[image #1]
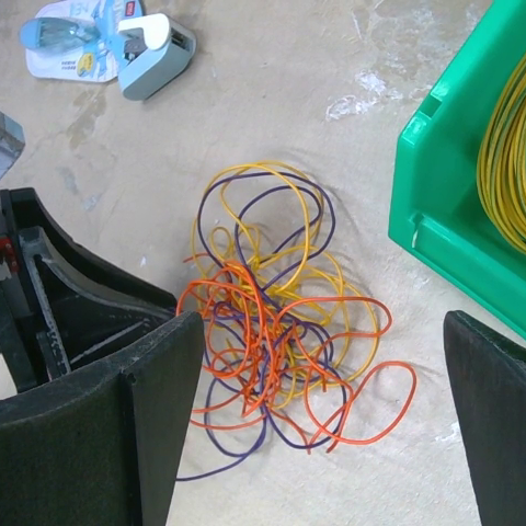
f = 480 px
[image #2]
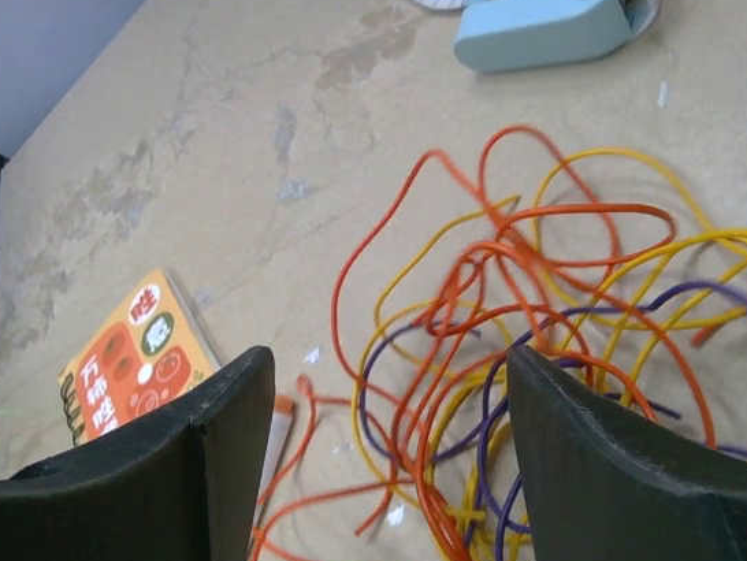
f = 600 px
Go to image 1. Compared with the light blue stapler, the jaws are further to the right in the image.
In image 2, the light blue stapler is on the right.
